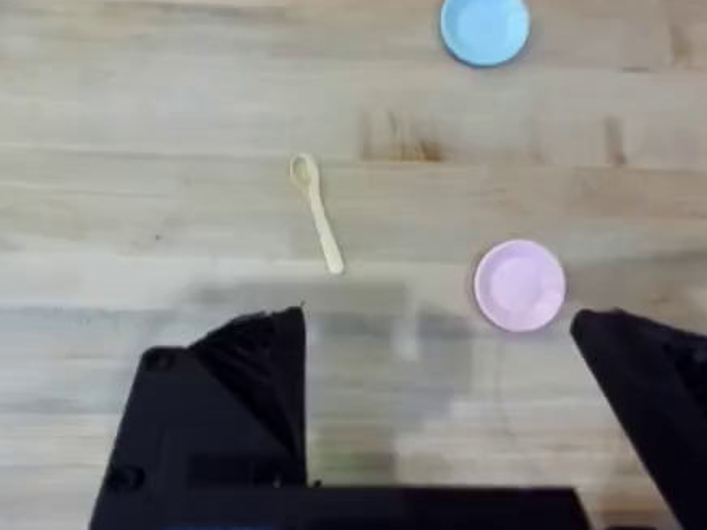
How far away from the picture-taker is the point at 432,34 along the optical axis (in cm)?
54.3

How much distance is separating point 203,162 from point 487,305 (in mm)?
276

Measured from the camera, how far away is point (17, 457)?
0.47 m

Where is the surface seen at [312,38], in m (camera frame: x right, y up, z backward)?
(-0.037, 0.202, -0.531)

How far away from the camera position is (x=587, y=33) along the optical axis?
559mm

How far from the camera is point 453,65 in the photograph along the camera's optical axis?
54.3 cm

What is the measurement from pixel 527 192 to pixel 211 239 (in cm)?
28.3

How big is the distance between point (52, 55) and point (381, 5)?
29.5 cm

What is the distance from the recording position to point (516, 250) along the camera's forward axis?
52.6 cm

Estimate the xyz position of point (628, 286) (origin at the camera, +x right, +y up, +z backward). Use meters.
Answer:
(0.242, -0.019, -0.544)

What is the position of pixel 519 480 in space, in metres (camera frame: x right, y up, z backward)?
(0.144, -0.188, -0.522)

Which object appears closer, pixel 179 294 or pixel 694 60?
pixel 179 294

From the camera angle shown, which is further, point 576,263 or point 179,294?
point 576,263

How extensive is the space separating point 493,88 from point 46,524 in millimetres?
542

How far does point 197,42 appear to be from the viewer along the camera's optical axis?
52.0 cm

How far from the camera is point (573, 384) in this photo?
1.747 feet

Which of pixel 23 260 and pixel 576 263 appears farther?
pixel 576 263

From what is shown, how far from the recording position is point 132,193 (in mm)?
502

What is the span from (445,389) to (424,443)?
0.05m

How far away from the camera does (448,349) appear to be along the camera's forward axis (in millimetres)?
522

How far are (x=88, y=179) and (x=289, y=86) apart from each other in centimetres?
19.4
